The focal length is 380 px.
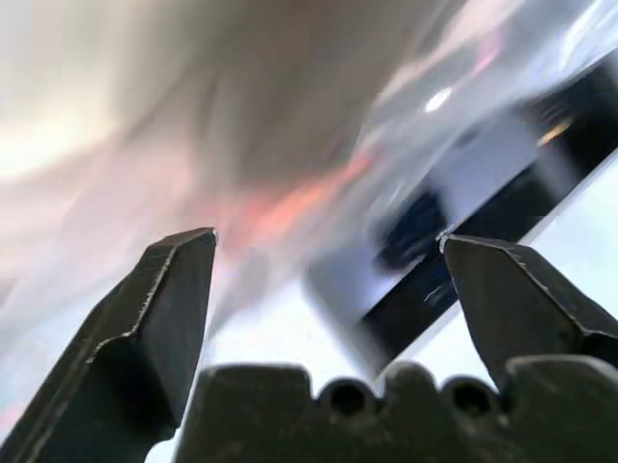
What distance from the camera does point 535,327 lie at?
70mm

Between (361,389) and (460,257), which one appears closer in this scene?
(361,389)

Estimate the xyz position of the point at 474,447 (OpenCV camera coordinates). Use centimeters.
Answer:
(1.9, 2.5, 4.3)

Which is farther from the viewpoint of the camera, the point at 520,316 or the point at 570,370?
the point at 520,316

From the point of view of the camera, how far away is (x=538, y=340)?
0.069 metres

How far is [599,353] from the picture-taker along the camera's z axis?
0.060 m

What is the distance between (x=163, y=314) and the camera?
0.066 m

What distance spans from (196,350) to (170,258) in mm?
23

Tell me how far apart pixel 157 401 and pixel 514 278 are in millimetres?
71

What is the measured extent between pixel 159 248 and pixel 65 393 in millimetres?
32

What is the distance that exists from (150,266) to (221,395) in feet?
0.107

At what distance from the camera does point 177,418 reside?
0.224 ft

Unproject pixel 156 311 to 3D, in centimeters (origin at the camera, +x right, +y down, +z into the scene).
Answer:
(-2.5, 1.4, 6.4)

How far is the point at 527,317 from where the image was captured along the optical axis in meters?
0.072

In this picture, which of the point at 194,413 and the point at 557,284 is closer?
the point at 194,413

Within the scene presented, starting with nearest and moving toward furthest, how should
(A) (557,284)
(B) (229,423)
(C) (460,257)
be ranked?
(B) (229,423)
(A) (557,284)
(C) (460,257)

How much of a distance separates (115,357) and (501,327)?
7.5 centimetres

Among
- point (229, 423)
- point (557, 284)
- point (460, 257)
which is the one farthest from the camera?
point (460, 257)

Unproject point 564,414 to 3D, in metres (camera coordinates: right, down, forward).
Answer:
(0.032, 0.023, 0.046)

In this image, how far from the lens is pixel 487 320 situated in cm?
8.7

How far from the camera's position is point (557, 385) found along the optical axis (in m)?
0.050

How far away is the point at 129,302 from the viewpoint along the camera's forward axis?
64 mm
